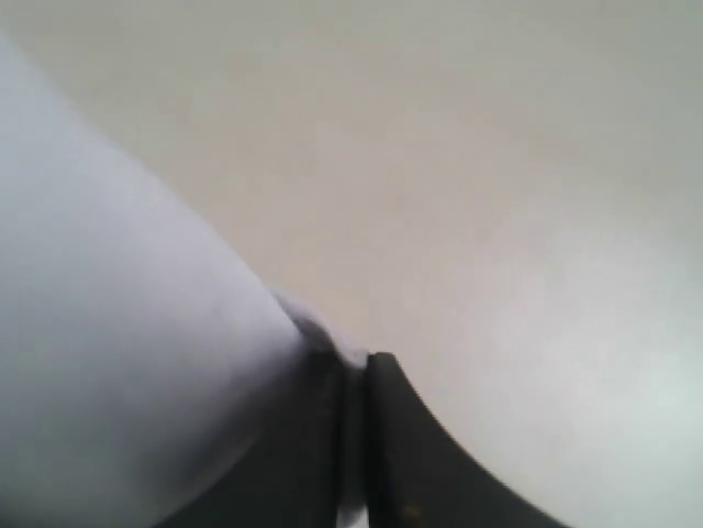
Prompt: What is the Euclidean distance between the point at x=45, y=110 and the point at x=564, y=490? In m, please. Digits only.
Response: 0.17

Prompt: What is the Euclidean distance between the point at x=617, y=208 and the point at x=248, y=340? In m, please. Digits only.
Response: 0.11

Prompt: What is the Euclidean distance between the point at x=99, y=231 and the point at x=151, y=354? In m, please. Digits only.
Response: 0.03

